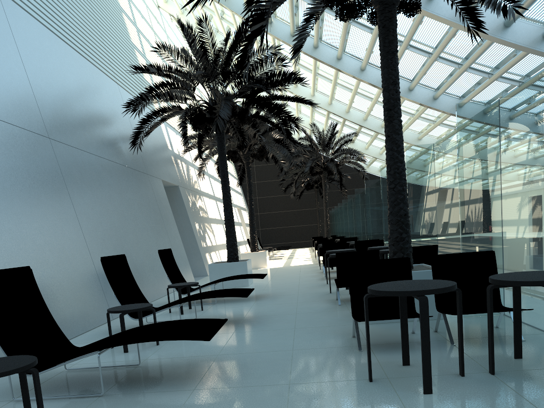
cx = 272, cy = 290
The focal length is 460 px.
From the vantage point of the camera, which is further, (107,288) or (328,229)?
(328,229)

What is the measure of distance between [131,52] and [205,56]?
18.4 feet

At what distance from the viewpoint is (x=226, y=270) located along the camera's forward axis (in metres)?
11.8

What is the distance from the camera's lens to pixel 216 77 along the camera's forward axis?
10882mm

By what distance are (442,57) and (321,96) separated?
9.77 meters

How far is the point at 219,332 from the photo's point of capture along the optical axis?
634 centimetres

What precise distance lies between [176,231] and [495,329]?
10.6 meters

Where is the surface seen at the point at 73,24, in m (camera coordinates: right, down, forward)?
(-4.59, -6.14, 10.71)

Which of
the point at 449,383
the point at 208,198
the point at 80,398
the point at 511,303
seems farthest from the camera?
the point at 208,198

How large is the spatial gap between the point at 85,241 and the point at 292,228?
29.2 meters

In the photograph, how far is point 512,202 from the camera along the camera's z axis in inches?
213

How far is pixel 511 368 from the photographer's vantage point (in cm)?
382

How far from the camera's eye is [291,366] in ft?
14.5

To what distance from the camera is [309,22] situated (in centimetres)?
767

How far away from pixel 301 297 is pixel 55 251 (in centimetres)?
439

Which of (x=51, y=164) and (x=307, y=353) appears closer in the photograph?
(x=307, y=353)

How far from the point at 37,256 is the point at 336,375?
4742 mm

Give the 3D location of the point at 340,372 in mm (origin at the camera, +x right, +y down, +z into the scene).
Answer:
(605, 731, 4107)

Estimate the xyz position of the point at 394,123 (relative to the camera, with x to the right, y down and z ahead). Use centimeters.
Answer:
(163, -222, 617)

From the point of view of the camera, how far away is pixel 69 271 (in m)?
7.25

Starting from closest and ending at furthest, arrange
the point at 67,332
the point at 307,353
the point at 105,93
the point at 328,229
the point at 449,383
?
1. the point at 449,383
2. the point at 307,353
3. the point at 67,332
4. the point at 105,93
5. the point at 328,229

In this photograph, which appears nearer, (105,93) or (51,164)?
(51,164)

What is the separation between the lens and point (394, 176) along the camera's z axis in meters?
6.23
